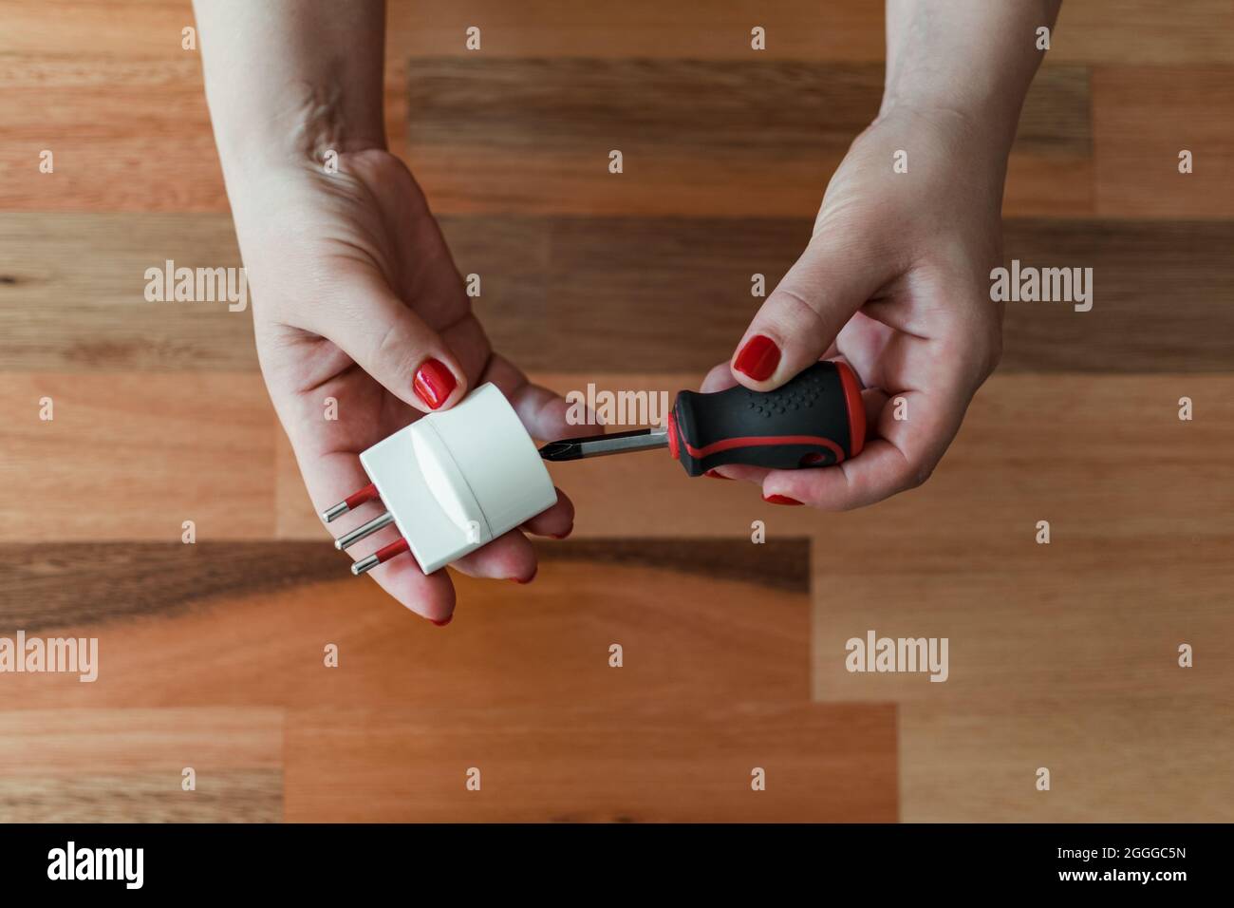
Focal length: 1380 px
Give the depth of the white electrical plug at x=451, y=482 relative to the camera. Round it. roughly 52 cm
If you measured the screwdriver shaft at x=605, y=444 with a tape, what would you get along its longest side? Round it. roughly 5 cm
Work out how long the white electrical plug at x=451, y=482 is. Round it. roughly 8 cm
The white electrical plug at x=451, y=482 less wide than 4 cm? no
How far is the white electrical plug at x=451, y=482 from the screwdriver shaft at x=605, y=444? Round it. roughly 7 cm
